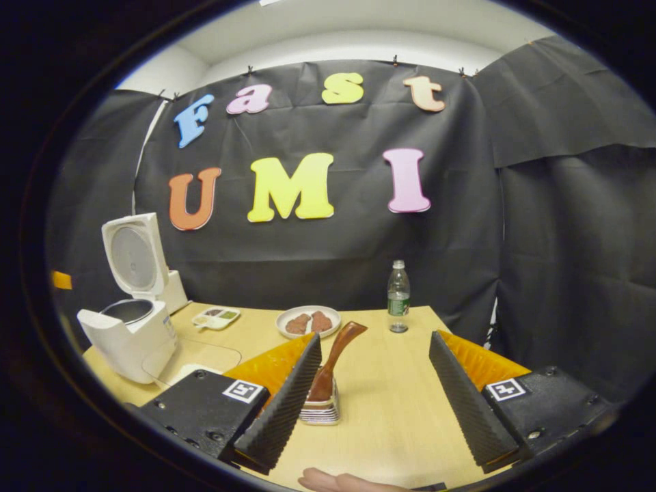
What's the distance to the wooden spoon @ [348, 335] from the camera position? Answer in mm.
About 291 millimeters.
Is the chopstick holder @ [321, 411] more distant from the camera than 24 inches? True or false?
False.
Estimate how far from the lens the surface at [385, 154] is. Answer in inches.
About 30.5 inches.
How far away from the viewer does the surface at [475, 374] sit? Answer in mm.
About 71 millimeters.
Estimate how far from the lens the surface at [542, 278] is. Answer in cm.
About 49.0 centimeters.
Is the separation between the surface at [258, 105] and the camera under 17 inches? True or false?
False.
